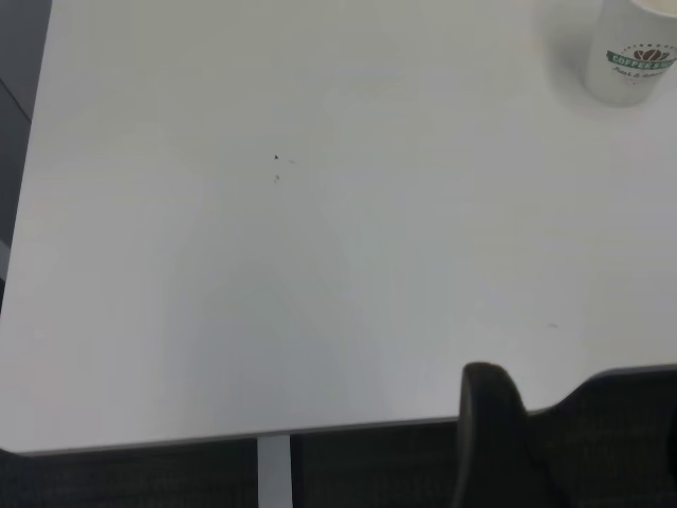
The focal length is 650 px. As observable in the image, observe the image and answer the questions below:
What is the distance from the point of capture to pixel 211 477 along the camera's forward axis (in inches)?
58.57

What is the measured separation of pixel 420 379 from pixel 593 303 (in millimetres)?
154

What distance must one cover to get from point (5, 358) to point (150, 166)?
0.658 ft

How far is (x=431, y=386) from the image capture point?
49.7 centimetres

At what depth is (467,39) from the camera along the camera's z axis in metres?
0.64

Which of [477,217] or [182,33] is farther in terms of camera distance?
[182,33]

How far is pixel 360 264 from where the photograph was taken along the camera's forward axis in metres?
0.54

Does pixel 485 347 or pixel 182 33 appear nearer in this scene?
pixel 485 347

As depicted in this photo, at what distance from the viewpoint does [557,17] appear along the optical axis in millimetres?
650

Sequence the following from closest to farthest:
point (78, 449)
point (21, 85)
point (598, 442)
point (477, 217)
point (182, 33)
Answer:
point (78, 449), point (477, 217), point (182, 33), point (21, 85), point (598, 442)

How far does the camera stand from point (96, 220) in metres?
0.57

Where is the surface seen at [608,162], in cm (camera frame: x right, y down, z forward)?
(23.3, -8.8, 57.8)

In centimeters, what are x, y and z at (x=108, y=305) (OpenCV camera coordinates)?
(-19.4, 3.6, 53.3)

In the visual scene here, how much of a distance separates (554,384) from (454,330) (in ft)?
0.28

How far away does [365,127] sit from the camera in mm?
603

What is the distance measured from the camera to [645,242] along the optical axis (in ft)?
1.78

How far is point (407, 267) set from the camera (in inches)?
21.29

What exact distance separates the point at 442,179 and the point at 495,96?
0.10 m

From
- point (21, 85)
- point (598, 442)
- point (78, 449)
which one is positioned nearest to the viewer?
point (78, 449)

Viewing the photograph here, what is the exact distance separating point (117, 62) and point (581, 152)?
0.45 m

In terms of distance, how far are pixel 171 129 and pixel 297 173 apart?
129 mm

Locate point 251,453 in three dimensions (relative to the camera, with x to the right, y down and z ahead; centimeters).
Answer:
(-21.9, 44.5, 150.8)
